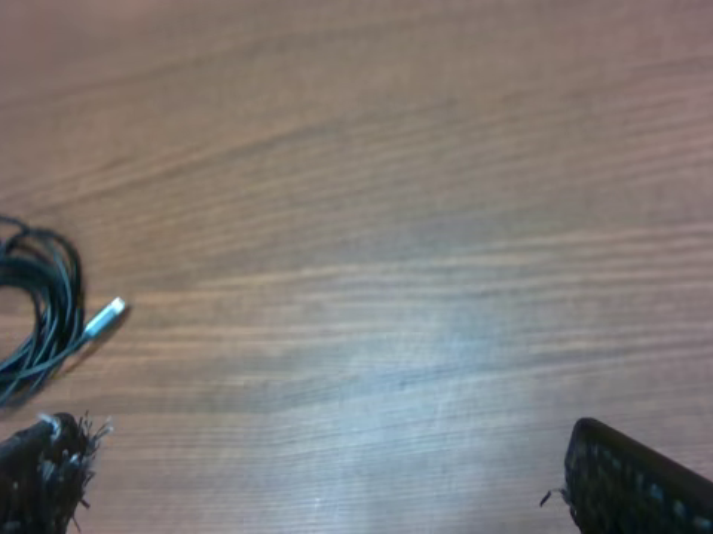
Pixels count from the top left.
The actual distance between pixel (80,511) and pixel (268,113) is close to 30.4 centimeters.
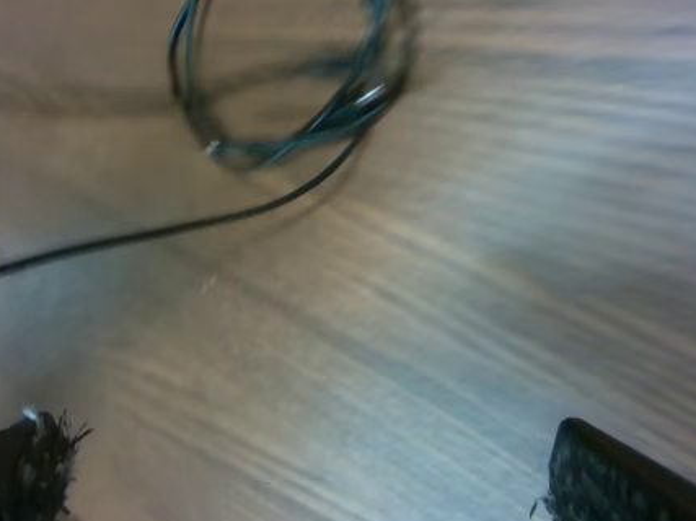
The actual distance between pixel (481,98) and pixel (566,388) is close to 14.4 centimeters.
